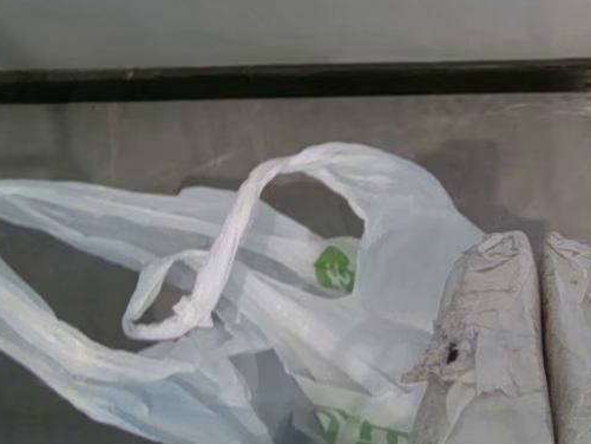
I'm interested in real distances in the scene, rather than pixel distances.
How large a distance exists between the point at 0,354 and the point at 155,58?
1.071 feet

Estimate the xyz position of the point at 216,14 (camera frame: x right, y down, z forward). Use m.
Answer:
(-0.064, -0.178, 0.720)

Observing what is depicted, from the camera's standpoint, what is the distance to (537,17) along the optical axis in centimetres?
65.0

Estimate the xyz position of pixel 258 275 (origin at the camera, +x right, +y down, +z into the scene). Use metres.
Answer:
(-0.018, 0.029, 0.422)

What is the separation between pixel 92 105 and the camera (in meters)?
0.88

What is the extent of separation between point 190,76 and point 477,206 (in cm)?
31.8

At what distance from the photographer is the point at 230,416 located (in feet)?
1.41

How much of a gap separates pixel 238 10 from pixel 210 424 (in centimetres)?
41.3

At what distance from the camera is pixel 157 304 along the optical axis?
1.404 ft

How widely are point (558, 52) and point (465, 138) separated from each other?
0.392 feet

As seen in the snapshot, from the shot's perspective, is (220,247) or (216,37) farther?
(216,37)

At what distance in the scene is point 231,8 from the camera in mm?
708

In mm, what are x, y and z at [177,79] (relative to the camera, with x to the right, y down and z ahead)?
(-112, -140, 831)

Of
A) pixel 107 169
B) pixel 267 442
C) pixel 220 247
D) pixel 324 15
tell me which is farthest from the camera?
pixel 107 169

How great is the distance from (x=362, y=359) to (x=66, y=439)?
43.6cm

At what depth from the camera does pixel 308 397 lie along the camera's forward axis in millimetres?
461

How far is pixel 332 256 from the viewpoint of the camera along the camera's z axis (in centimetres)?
44.2

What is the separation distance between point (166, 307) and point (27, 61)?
52.2 centimetres

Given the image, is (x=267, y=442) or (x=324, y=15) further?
(x=324, y=15)

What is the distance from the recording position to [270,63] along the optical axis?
0.79m

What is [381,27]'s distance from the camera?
27.58 inches

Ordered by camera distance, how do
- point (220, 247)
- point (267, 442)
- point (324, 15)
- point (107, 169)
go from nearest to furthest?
point (220, 247) < point (267, 442) < point (324, 15) < point (107, 169)
